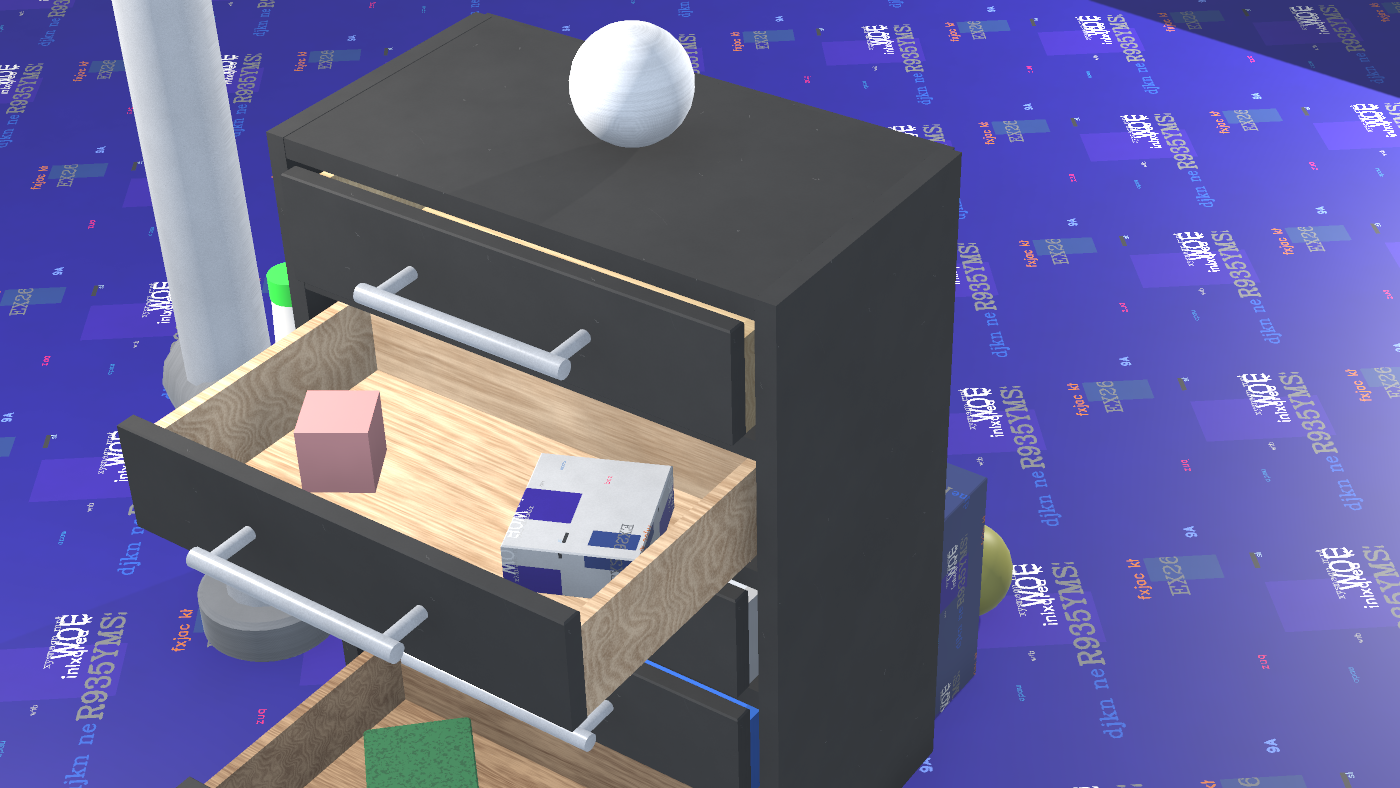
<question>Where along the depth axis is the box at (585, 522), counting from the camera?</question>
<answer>1.15 meters</answer>
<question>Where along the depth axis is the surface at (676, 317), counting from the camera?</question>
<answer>1.09 meters</answer>
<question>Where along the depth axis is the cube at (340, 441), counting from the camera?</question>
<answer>1.21 meters</answer>
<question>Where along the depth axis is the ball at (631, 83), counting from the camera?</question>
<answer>1.16 meters</answer>
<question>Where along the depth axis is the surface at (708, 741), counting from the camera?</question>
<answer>1.24 meters</answer>
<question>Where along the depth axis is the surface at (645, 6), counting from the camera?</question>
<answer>2.37 meters</answer>
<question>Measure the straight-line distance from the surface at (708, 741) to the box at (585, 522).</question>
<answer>0.17 meters</answer>
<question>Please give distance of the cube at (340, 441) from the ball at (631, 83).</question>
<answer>0.25 meters</answer>
